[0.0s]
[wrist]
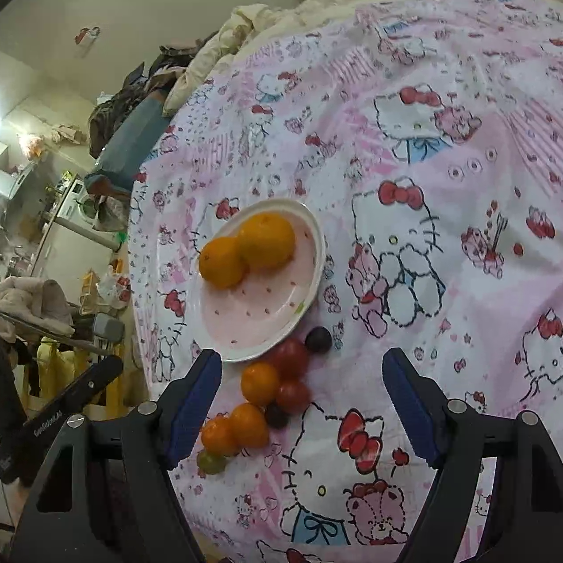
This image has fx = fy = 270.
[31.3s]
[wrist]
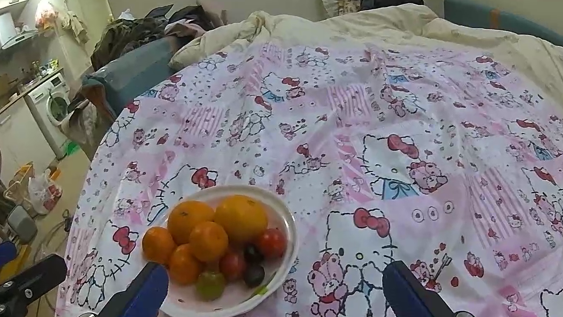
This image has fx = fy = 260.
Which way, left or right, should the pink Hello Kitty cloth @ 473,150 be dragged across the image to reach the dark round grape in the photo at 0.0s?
left
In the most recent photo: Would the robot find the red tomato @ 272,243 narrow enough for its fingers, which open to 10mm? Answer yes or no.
no
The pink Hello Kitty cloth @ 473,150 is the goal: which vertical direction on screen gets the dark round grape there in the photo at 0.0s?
up
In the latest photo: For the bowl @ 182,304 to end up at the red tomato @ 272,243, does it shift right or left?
right
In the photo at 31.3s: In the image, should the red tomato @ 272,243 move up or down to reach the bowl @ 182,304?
down
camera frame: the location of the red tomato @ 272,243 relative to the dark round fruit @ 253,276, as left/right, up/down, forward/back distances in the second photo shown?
19mm to the right, 32mm up, 13mm forward
